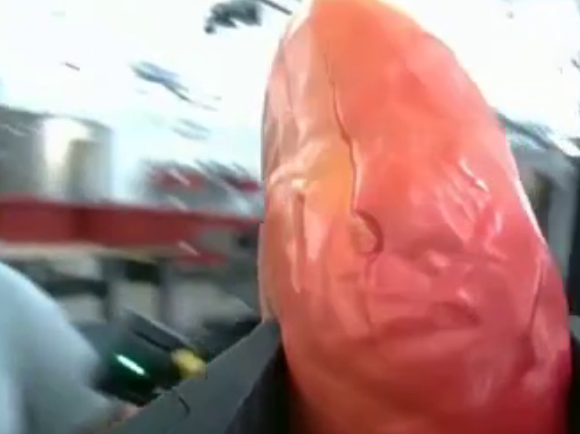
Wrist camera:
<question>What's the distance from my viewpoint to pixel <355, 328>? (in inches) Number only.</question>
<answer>3.2</answer>
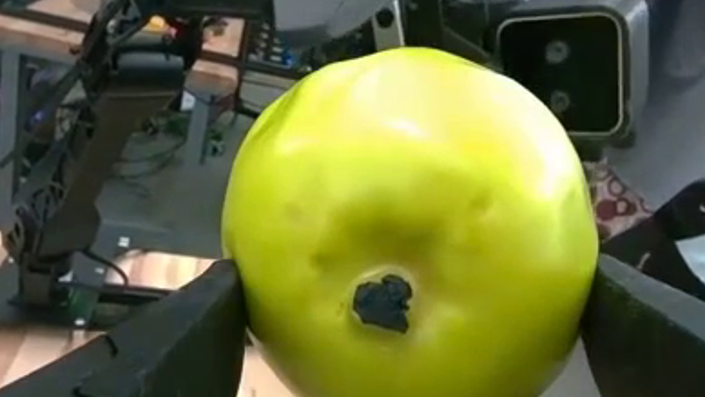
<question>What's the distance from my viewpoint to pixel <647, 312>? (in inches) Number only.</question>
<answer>3.2</answer>
